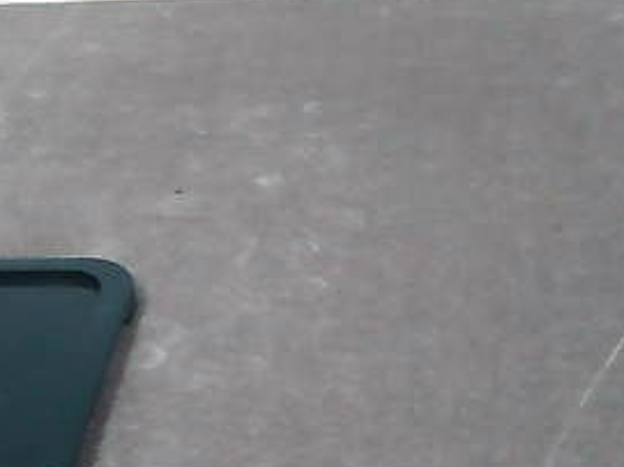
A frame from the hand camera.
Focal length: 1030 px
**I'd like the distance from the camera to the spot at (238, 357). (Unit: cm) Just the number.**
35.2

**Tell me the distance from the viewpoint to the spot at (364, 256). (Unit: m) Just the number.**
0.409

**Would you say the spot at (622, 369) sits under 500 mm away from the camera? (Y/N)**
Y

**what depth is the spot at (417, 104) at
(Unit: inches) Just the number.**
21.2

